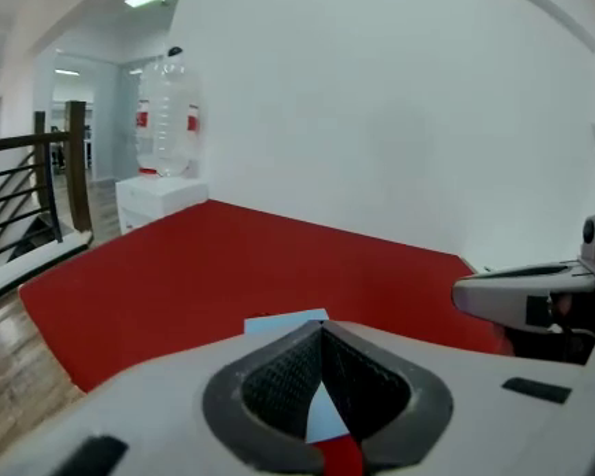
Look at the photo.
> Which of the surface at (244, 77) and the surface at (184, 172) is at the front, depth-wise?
The surface at (244, 77)
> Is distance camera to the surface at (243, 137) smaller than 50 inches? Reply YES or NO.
YES
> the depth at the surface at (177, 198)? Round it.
30 inches
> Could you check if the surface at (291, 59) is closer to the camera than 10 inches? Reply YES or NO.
NO
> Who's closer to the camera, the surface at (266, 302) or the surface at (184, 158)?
The surface at (266, 302)
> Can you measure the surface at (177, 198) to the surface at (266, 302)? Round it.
24 inches
